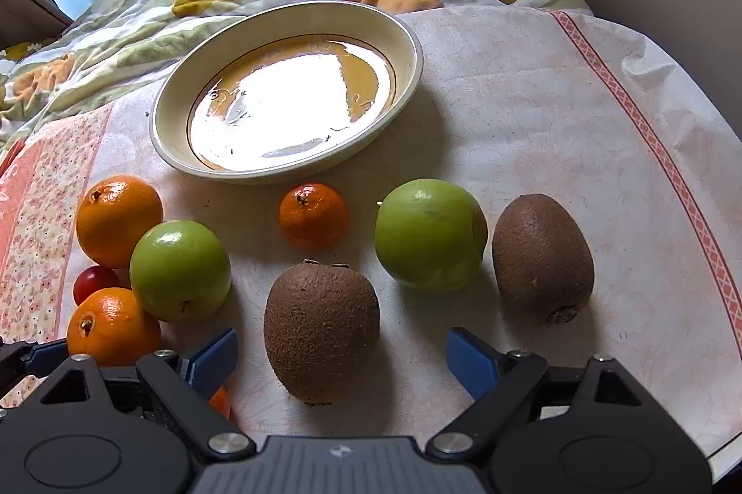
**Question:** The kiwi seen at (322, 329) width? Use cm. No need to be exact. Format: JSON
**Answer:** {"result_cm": 5}

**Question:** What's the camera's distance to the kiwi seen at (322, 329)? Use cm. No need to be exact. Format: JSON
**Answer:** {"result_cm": 15}

